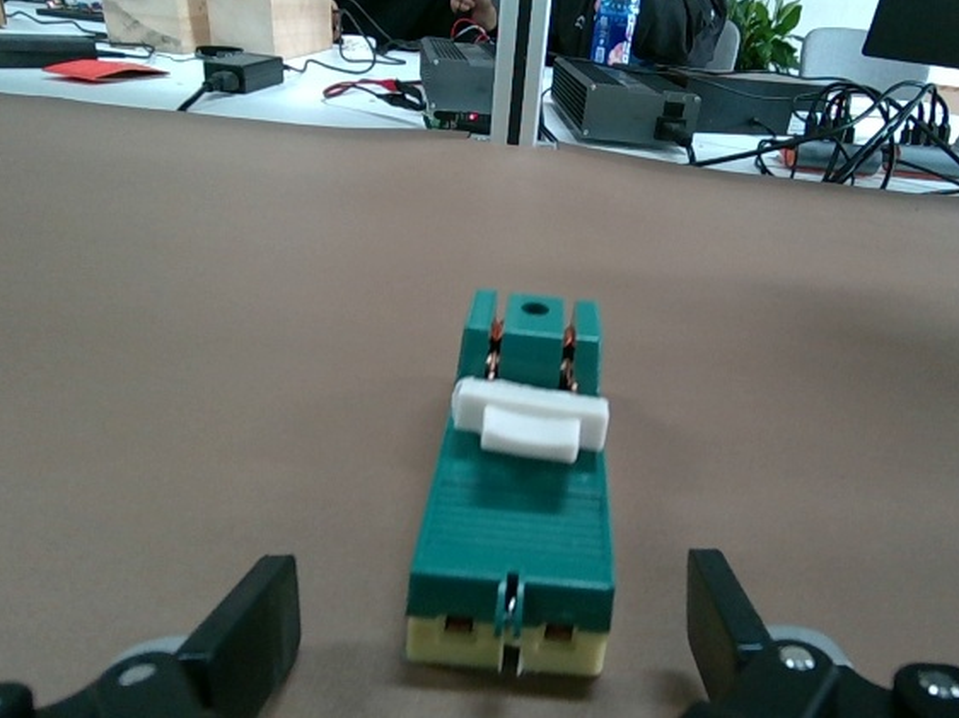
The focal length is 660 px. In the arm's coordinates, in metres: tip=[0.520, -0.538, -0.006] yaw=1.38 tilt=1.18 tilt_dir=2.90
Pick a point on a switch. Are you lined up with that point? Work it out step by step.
Switch: pixel (514, 497)
Going straight down, the gripper lands at: (496, 566)
Gap right in the picture ~ 0.002 m
Gap up in the picture ~ -0.004 m
Picture right, in the arm's axes = (cos(yaw), sin(yaw)) = (cos(1.38), sin(1.38)) = (0.190, 0.982)
Picture up, in the arm's axes = (-sin(yaw), cos(yaw)) = (-0.982, 0.190)
Move = gap right * picture right + gap up * picture up = 0.002 * (0.190, 0.982) + (-0.004) * (-0.982, 0.190) = (0.004, 0.001) m
Goal = tip + move = (0.520, -0.538) + (0.004, 0.001) = (0.524, -0.537) m
Length of the move = sqrt(0.004**2 + 0.001**2) = 0.004 m
Lined up (within 0.02 m)? 0.004 < 0.02, so yes
